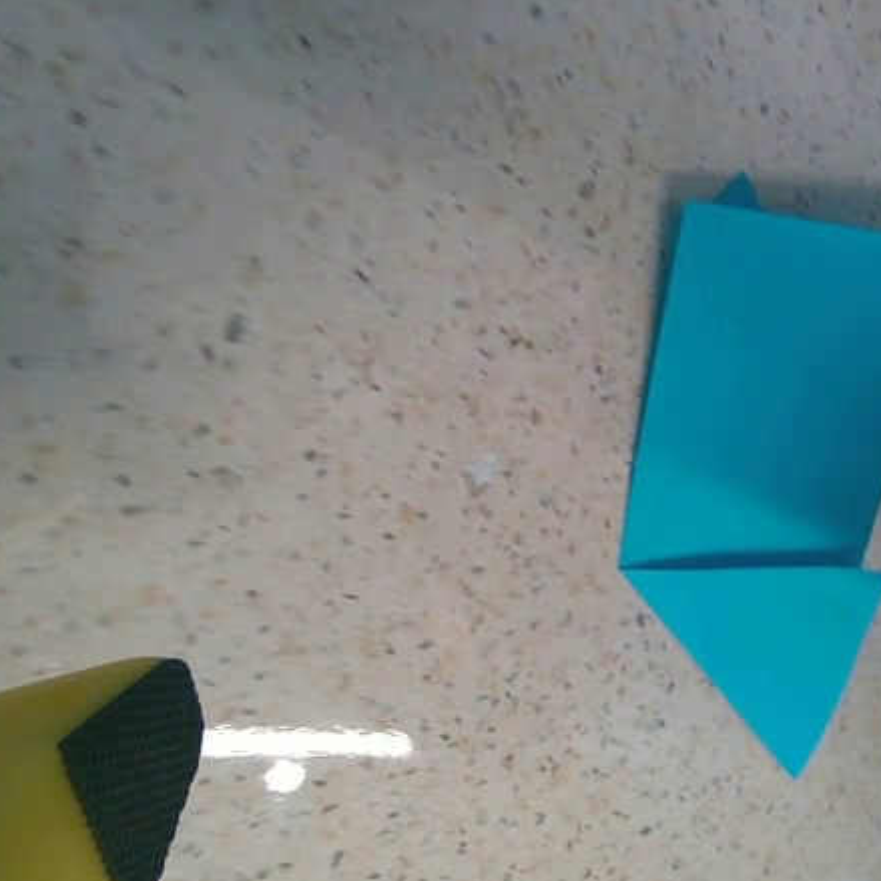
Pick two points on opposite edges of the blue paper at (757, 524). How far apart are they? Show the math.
Real size ≈ 14.5 cm
Edges: (724, 692), (818, 224)
Size in the image = √((818 − 724)² + (692 − 224)²) = 477 px
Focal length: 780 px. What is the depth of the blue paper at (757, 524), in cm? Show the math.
Depth = focal length × real size / size in the image = 780 × 14.5 / 477 = 23.7 cm
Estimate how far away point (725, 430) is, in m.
0.219
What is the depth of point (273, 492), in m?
0.155
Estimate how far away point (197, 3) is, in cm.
13.1
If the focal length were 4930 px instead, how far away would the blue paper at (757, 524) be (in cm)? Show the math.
Depth = focal length × real size / size in the image = 4930 × 14.5 / 477 = 149.9 cm
